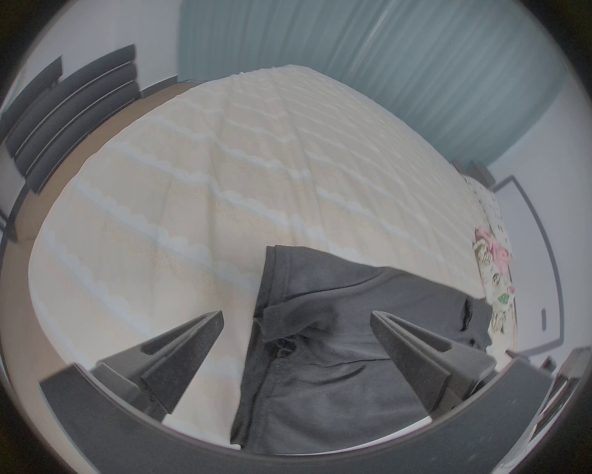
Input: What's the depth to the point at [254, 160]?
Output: The camera is 20.7 centimeters from the point at [254, 160].
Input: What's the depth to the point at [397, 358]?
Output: The camera is 5.6 centimeters from the point at [397, 358].
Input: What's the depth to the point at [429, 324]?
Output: The camera is 17.8 centimeters from the point at [429, 324].
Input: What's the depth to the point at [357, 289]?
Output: The camera is 16.3 centimeters from the point at [357, 289].
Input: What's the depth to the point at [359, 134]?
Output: The camera is 36.0 centimeters from the point at [359, 134].
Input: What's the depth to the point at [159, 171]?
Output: The camera is 15.1 centimeters from the point at [159, 171].
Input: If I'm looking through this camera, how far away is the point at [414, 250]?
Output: It's 23.4 centimeters away.
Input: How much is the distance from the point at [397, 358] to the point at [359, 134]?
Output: I'd say 46.4 centimeters.
